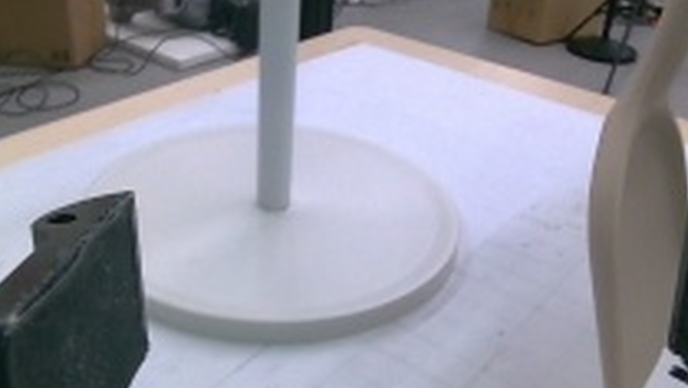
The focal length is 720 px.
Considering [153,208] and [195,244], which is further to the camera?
[153,208]

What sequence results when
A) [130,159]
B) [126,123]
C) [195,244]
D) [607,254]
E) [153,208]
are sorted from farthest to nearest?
[126,123]
[130,159]
[153,208]
[195,244]
[607,254]

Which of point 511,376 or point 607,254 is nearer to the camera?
point 607,254

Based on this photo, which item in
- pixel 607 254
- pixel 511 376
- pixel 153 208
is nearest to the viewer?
pixel 607 254

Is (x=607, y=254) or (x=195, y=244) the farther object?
(x=195, y=244)

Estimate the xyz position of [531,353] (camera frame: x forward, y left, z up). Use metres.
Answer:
(0.328, -0.086, -0.073)

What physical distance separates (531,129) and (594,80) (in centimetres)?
216.1

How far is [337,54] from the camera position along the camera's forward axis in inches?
26.30

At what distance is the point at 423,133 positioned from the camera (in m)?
0.528

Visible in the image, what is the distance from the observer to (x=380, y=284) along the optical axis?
0.346m

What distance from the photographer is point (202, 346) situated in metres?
0.315

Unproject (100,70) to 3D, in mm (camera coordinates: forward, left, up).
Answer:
(2241, 766, 388)

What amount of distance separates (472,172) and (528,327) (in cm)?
15.8

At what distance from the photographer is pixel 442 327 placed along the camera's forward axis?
0.340 meters

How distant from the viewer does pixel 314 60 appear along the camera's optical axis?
2.118 feet

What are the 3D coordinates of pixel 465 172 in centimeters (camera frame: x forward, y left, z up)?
(48.1, -8.1, 1.4)

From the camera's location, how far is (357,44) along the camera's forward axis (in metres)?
0.700

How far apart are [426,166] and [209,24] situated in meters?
2.145

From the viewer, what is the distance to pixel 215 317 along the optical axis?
1.038ft

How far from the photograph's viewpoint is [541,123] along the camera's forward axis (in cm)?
56.5

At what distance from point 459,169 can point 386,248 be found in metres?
0.129

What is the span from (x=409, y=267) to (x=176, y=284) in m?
0.115

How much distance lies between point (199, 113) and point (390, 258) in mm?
228
